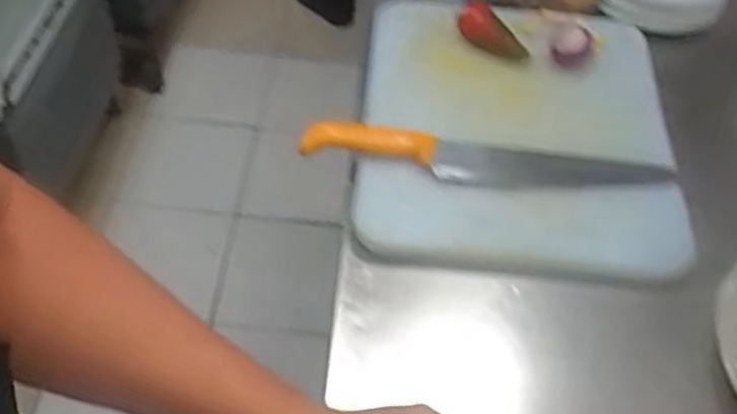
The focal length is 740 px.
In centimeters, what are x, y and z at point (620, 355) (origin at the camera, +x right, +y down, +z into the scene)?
(23.2, 13.7, 68.4)

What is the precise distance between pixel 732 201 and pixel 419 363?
59.0 cm

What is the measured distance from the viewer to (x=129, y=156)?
1975 millimetres

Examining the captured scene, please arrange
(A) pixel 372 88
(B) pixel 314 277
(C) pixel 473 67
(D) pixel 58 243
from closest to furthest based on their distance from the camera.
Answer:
(D) pixel 58 243 → (C) pixel 473 67 → (A) pixel 372 88 → (B) pixel 314 277

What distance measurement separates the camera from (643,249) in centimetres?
74.1

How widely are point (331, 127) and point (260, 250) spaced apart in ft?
3.699

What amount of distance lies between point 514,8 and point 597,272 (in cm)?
40.0

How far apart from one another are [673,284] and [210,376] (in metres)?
0.472

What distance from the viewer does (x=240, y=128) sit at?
1.955 m

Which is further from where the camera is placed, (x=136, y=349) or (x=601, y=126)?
(x=601, y=126)

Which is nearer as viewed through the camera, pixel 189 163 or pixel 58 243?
pixel 58 243

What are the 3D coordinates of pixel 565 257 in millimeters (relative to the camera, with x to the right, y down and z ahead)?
(198, 50, 746)

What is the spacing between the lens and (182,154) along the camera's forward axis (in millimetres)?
1951

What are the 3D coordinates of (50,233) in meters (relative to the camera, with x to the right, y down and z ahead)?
(-0.181, 0.015, 0.423)

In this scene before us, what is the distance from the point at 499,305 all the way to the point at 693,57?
542mm

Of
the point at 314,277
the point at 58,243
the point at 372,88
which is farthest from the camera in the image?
the point at 314,277

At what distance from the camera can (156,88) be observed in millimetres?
2026

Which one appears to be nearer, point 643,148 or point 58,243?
point 58,243

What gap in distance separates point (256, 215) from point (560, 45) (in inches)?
44.35

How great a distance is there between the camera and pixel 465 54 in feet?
3.113

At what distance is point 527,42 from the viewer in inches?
36.47

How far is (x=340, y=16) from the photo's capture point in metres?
2.236

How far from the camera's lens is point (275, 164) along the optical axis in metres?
1.861
